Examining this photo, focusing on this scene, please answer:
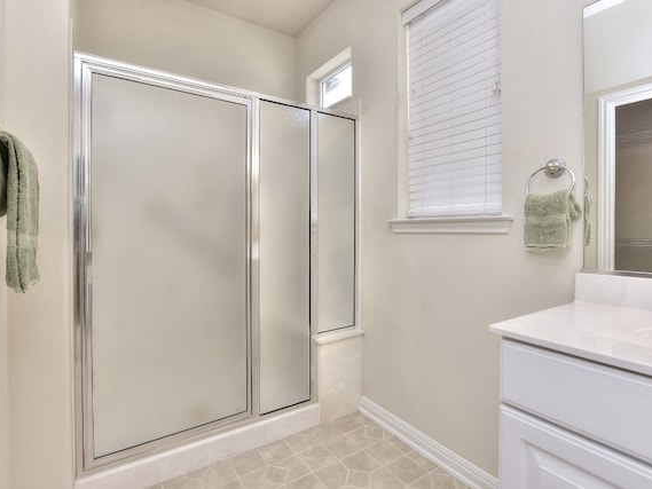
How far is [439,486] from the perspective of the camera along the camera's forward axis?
1552mm

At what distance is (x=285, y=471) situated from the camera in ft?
5.36

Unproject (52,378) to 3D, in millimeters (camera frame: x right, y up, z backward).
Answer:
(-1050, -514, -1273)

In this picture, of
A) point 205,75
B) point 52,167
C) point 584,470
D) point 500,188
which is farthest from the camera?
point 205,75

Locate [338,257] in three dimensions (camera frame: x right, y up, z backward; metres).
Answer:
(0.08, -0.08, -2.14)

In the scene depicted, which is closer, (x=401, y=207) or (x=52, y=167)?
(x=52, y=167)

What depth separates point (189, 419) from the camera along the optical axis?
1.67 m

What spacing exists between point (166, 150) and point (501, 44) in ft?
5.03

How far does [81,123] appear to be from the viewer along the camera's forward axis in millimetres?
1370

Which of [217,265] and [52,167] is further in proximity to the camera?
[217,265]

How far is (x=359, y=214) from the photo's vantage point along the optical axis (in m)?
2.19

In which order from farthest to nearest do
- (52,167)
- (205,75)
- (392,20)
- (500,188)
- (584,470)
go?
(205,75)
(392,20)
(500,188)
(52,167)
(584,470)

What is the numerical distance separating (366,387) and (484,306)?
1.02 meters

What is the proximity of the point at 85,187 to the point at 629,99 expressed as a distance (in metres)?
2.03

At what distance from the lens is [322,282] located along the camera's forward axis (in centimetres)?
209

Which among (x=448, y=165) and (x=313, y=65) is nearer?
(x=448, y=165)

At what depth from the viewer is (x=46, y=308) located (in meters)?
1.26

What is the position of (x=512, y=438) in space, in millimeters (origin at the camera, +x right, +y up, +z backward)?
(494, -513, -907)

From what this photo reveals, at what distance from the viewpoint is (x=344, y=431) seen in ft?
6.49

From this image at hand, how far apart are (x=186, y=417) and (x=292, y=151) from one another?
4.94 ft

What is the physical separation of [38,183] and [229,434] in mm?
1424

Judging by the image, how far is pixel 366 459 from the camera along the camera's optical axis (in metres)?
1.73

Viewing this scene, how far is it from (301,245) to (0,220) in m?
1.30
